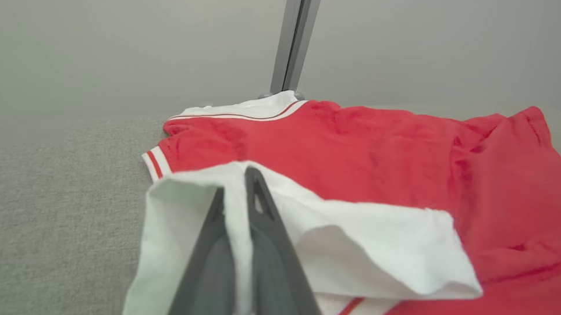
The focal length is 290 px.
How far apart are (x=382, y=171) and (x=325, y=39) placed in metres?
0.432

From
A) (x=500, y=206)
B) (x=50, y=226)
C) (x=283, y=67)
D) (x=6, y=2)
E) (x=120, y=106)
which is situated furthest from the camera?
(x=283, y=67)

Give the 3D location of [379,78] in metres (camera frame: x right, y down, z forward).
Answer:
(0.234, -0.187, 0.699)

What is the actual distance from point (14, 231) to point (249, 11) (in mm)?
477

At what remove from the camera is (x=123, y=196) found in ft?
0.588

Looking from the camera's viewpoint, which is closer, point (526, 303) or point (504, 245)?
point (526, 303)

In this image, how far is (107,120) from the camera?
0.257 m

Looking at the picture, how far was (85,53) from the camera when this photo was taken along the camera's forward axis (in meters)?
0.448

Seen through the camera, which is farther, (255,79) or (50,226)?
(255,79)

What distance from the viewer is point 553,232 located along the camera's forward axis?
0.203 m

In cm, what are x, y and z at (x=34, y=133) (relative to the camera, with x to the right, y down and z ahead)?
(-21.7, -2.1, 22.5)

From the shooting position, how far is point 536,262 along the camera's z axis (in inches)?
6.89

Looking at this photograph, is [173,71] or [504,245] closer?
[504,245]

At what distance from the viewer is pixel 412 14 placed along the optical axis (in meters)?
0.612

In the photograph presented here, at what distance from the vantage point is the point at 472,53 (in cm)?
73.7

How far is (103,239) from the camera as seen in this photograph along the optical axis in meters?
0.152

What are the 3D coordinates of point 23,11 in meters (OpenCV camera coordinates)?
(-0.391, -0.224, 0.381)

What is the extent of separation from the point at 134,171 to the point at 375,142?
0.690 ft

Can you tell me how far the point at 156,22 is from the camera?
17.97 inches

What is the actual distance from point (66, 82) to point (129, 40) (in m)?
0.140

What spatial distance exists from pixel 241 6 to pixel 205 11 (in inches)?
2.47

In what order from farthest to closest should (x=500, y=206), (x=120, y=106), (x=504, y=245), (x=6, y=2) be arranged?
1. (x=120, y=106)
2. (x=6, y=2)
3. (x=500, y=206)
4. (x=504, y=245)

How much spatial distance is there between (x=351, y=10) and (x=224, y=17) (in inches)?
9.83
